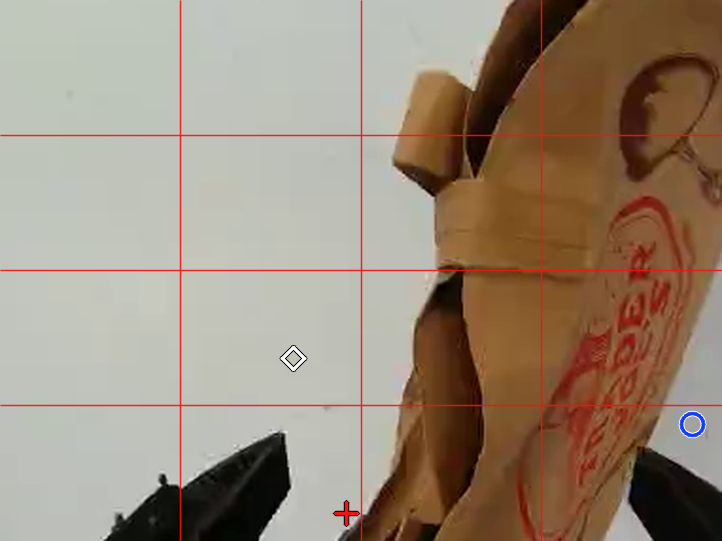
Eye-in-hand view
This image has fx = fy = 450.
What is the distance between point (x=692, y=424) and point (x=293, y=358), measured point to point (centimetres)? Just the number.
36.7
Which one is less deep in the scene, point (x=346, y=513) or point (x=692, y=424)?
point (x=692, y=424)
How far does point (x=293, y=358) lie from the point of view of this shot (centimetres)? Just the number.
46.1
